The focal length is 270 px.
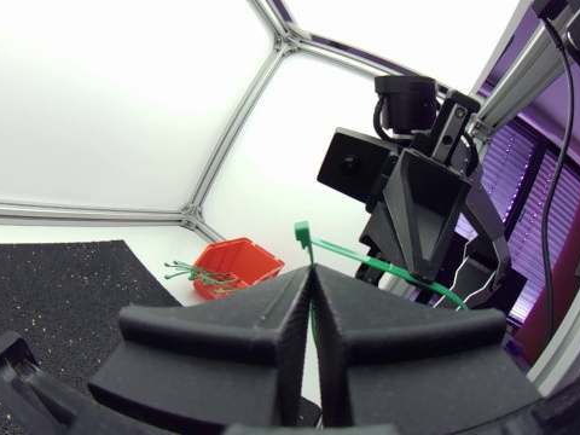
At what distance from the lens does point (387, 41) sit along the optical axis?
591mm

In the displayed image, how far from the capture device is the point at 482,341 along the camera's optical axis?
0.119ft

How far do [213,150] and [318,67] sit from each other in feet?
1.54

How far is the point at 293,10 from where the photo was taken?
2.148ft

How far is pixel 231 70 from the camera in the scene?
76.9 centimetres

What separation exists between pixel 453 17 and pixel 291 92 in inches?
23.30

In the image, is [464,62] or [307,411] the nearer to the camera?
[307,411]

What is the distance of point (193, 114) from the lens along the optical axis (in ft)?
2.48

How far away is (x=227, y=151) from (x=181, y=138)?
0.20 m

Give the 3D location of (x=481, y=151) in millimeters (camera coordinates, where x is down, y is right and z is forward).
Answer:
(-181, 546, 629)

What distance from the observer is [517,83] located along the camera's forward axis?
35.6cm

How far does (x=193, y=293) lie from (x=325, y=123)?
0.62 meters

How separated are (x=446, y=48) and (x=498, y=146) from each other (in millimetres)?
2250

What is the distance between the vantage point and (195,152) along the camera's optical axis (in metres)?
0.86

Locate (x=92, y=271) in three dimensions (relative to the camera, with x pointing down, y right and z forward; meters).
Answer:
(0.114, -0.395, 0.437)

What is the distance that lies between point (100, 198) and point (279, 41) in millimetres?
776

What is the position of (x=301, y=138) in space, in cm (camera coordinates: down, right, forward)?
(-25.3, 3.5, 85.2)

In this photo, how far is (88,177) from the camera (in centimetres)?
55.0

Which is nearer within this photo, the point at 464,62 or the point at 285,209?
the point at 464,62

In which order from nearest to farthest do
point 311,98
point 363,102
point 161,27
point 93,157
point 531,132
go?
point 161,27, point 93,157, point 363,102, point 311,98, point 531,132

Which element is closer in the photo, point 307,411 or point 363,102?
point 307,411

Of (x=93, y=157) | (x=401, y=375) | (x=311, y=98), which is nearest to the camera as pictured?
(x=401, y=375)

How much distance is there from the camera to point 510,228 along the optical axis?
1.87 metres
